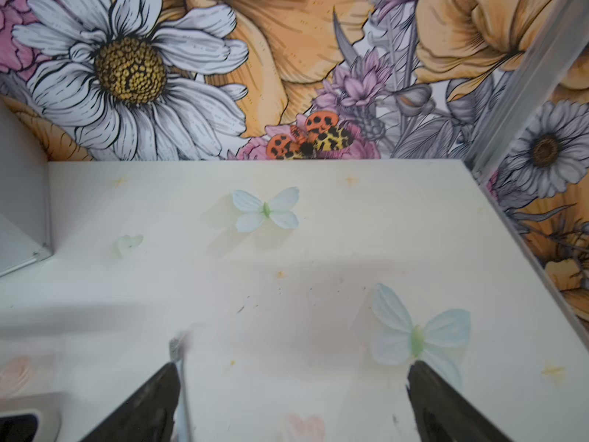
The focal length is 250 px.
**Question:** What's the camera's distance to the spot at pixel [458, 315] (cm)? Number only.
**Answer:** 26.8

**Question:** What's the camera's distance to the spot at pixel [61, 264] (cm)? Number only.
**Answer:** 30.8

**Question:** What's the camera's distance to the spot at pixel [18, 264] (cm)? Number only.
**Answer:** 29.9

